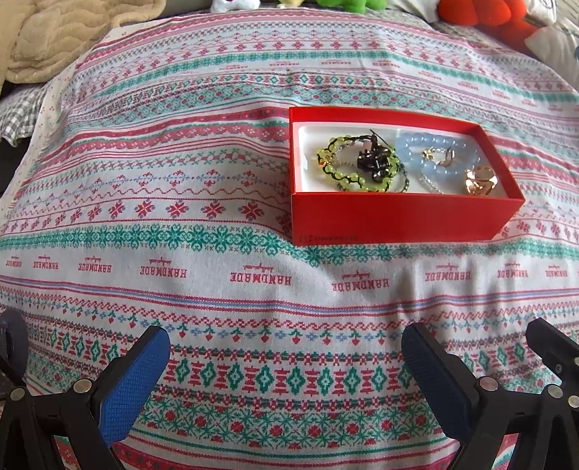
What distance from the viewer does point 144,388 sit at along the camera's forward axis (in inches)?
3.06

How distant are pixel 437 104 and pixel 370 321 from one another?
10.75 inches

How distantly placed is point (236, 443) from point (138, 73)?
1.685 feet

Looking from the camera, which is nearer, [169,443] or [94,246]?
[169,443]

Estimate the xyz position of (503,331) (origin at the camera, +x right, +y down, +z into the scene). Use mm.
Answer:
(168, 74, 154)

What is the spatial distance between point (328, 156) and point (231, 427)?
0.192 metres

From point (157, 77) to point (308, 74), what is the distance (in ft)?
0.807

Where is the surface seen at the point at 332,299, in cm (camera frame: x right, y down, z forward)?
(2.9, 4.4, 18.2)

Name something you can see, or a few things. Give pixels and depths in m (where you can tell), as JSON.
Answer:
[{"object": "patterned bedspread", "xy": [175, 253], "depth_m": 0.184}, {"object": "gold ring", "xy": [480, 178]}, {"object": "pale blue bead bracelet", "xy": [431, 152]}]

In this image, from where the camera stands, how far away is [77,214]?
204 mm

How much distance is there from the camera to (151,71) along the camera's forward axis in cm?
35.1

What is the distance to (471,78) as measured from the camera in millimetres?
318

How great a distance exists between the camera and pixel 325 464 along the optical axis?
0.375ft

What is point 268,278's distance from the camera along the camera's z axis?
18.2 cm

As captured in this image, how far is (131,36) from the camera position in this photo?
0.374 meters

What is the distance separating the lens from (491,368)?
0.138 metres

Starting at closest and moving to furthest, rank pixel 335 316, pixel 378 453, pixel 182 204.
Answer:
1. pixel 378 453
2. pixel 335 316
3. pixel 182 204

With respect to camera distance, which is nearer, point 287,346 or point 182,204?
point 287,346
